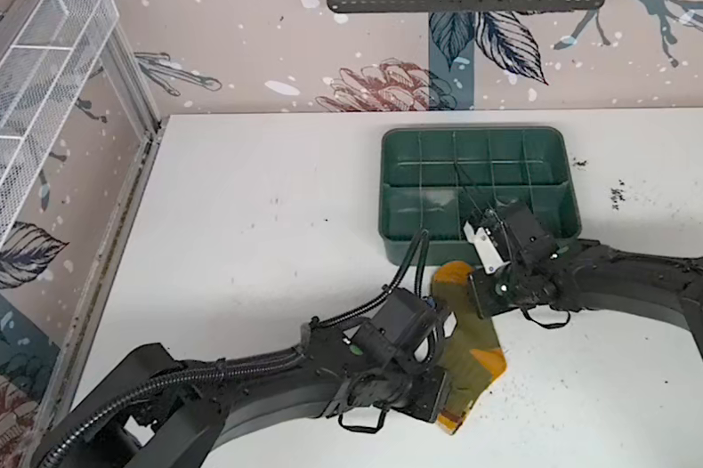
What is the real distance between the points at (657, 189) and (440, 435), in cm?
56.1
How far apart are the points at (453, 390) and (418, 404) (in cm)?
9.2
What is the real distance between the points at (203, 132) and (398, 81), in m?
0.39
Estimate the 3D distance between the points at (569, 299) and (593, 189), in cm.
44.6
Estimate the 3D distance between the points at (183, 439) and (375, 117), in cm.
86.7
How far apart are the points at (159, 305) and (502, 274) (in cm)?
52.2
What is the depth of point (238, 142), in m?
1.20
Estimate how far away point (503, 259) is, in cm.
80.7
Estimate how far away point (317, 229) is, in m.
1.08
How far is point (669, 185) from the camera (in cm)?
112.7
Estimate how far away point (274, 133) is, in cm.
122.6
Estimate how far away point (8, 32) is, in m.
0.84
